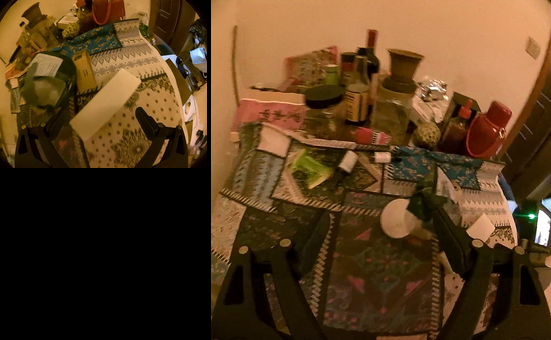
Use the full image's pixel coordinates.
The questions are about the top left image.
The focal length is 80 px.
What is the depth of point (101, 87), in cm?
16.6
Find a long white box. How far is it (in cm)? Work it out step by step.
Location: (106, 99)
Opposite edges: (95, 94), (114, 113)
Size in pixels = sqrt((114 - 95)**2 + (113 - 94)**2) = 27 px
True size ~ 4.9 cm
Depth = focal length * true size / size in pixels = 80 * 4.9 / 27 = 14.5 cm
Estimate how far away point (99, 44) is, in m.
0.22
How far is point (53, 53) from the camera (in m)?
0.13
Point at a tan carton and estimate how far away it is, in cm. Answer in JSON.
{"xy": [85, 73], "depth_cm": 16.1}
